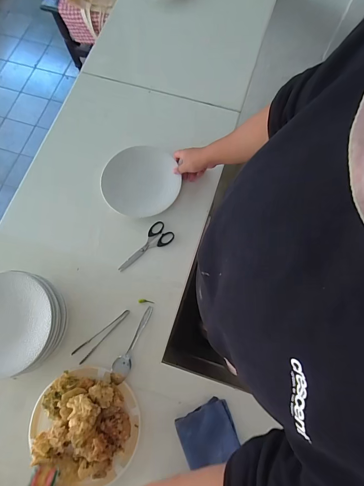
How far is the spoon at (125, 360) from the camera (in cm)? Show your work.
Edges: (152, 304), (114, 382)
Real size across the line of sight ≈ 19.5 cm
Apparent size = √((152 − 114)² + (382 − 304)²) = 87 px
Focal length ≈ 290 px
Depth = focal length × real size ÷ apparent size = 290 × 19.5 ÷ 87 = 65.0 cm
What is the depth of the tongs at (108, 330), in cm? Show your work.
Edges: (129, 312), (78, 363)
Real size across the line of sight ≈ 16.4 cm
Apparent size = √((129 − 78)² + (363 − 312)²) = 72 px
Depth = focal length × real size ÷ apparent size = 290 × 16.4 ÷ 72 = 66.1 cm
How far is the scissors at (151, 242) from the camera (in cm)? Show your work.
Edges: (118, 270), (164, 224)
Real size across the line of sight ≈ 16.2 cm
Apparent size = √((164 − 118)² + (270 − 224)²) = 65 px
Depth = focal length × real size ÷ apparent size = 290 × 16.2 ÷ 65 = 72.3 cm
